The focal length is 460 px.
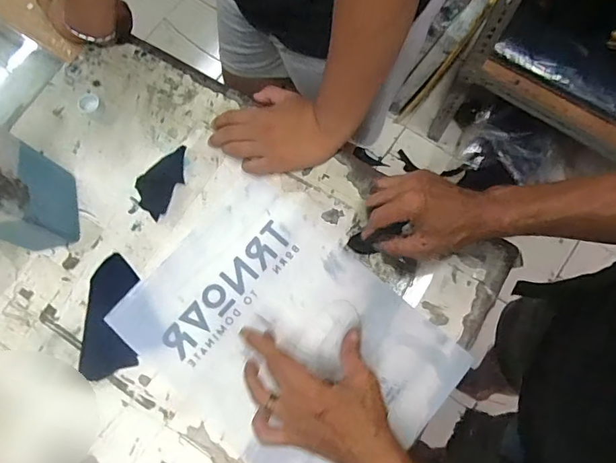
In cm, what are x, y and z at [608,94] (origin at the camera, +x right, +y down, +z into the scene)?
(62.8, -28.6, 96.3)

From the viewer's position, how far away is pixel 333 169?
579mm

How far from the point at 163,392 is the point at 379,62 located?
42.7 centimetres

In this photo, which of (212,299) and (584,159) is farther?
(584,159)

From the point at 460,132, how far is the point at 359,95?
970 mm

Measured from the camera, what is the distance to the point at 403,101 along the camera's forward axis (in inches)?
53.21

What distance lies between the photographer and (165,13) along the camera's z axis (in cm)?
146.0

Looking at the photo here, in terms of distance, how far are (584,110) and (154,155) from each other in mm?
883

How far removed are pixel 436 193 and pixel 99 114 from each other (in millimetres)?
448

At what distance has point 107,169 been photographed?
59.4 cm

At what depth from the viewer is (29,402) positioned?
20.66 inches

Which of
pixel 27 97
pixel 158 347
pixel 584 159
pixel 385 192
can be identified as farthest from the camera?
pixel 584 159

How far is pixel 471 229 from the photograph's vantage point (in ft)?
1.456

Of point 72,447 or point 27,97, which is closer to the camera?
point 72,447

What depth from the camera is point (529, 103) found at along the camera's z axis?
1027 mm

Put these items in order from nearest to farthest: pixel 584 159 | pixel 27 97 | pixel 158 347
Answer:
pixel 158 347, pixel 27 97, pixel 584 159

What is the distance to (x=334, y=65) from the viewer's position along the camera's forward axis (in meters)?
0.468

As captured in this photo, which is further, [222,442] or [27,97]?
[27,97]

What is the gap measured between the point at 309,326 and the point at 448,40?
2.550ft

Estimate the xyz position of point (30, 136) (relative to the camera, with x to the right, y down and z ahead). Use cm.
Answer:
(-36.6, -12.5, 60.9)

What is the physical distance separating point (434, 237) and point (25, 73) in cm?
59.1

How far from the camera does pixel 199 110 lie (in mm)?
606

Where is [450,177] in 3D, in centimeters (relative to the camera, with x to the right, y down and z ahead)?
(40.8, -15.3, 131.7)
